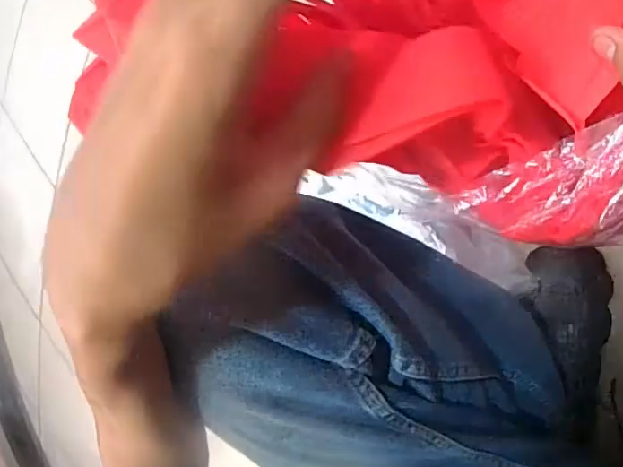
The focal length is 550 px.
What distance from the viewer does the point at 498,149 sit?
0.744ft

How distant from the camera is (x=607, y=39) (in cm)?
17.7

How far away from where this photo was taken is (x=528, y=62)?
0.21 metres

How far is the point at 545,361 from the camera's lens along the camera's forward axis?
0.43 meters
